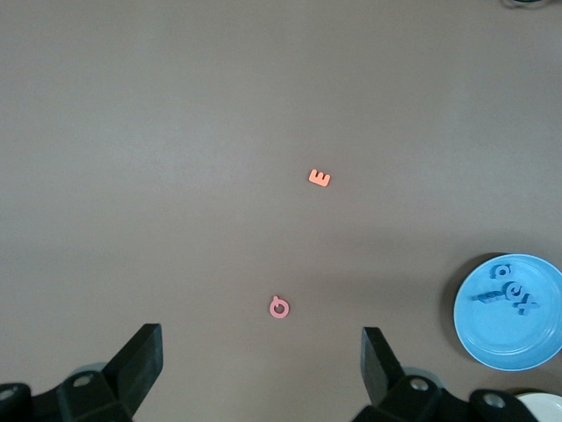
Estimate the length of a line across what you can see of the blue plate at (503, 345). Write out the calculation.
Real span ≈ 19.6 cm
Edge pixels: (507, 254), (507, 370)
Span in the image = 370 - 254 = 116 px
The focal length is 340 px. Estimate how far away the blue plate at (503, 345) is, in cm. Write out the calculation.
Distance from the camera = focal length · real span / span in the image = 340 · 19.6 / 116 = 57.4 cm
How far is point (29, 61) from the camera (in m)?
0.564
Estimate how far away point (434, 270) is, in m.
0.577
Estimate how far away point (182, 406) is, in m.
0.601
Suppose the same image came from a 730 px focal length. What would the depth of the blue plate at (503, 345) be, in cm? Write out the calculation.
Distance from the camera = focal length · real span / span in the image = 730 · 19.6 / 116 = 123.3 cm
